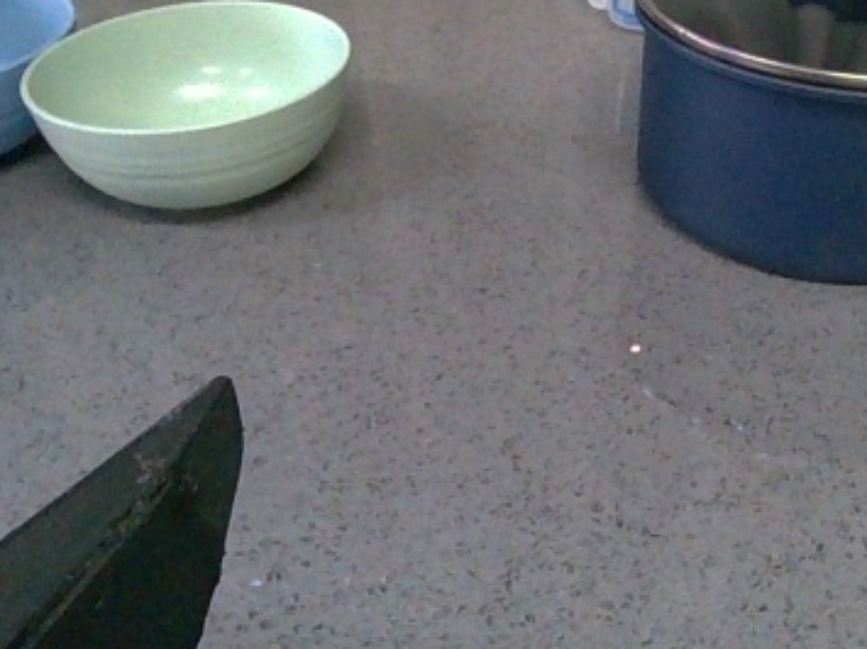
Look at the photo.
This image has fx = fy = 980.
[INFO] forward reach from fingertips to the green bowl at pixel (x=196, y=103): 36 centimeters
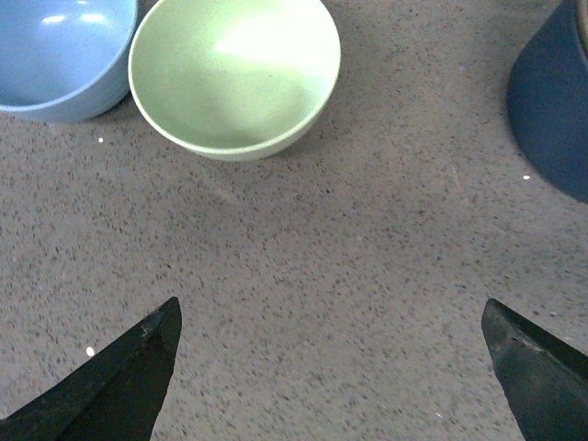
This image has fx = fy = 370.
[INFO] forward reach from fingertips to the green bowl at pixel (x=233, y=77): 23 centimeters
